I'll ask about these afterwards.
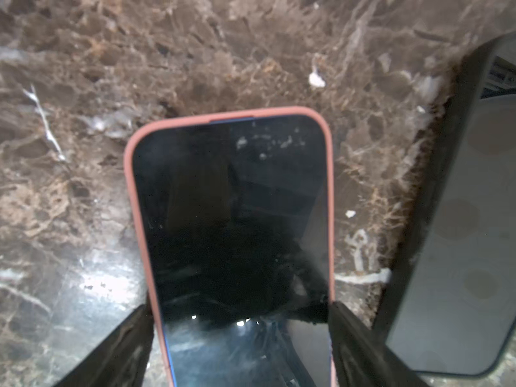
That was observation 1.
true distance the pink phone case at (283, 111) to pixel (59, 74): 3.2 inches
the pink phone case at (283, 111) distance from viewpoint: 3.1 inches
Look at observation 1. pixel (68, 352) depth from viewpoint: 3.5 inches
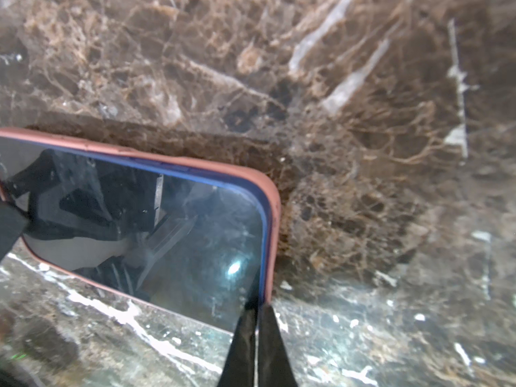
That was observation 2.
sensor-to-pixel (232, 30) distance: 2.9 inches
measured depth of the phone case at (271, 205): 3.0 inches
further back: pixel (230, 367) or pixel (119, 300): pixel (119, 300)
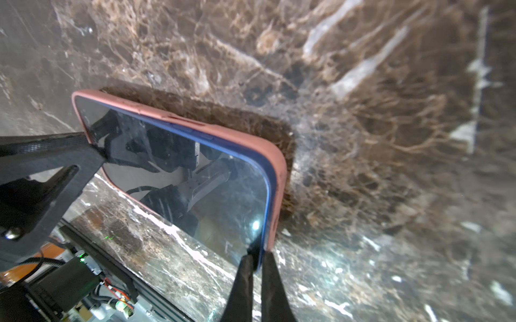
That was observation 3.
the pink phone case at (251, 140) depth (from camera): 3.0 inches
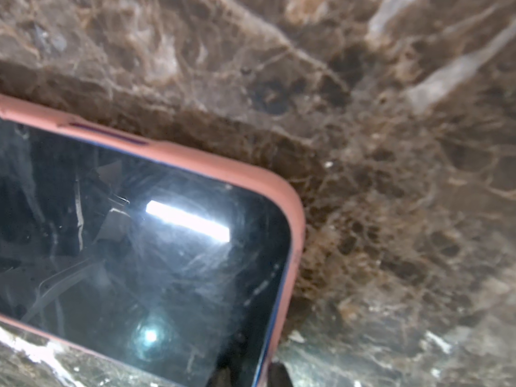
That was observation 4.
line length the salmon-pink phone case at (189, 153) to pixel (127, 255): 1.3 inches
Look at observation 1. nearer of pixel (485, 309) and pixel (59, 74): pixel (59, 74)
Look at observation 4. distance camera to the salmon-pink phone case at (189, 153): 3.0 inches
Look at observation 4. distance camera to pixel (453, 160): 2.8 inches
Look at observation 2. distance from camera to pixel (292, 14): 2.6 inches
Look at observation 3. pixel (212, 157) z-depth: 3.1 inches
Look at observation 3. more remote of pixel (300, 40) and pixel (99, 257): pixel (99, 257)
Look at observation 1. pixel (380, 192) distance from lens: 4.1 inches
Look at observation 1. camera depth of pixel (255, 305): 3.6 inches
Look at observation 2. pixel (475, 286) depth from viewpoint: 3.1 inches
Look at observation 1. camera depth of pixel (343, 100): 3.7 inches
